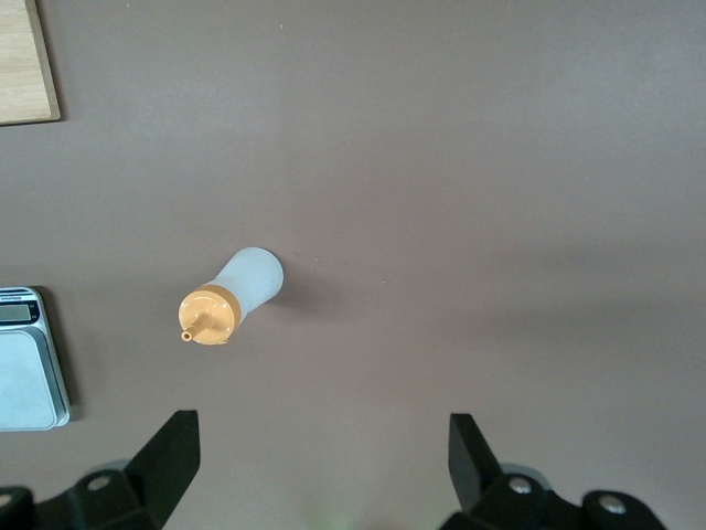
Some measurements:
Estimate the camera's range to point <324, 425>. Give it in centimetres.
58.9 cm.
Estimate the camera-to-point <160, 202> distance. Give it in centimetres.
52.9 cm.
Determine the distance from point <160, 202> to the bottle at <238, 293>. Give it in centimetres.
20.3 cm.
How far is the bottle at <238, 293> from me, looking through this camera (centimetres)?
41.4 cm.
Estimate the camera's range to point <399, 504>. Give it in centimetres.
61.2 cm.
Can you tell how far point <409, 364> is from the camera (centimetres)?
55.7 cm.
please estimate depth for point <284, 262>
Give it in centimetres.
53.6 cm.
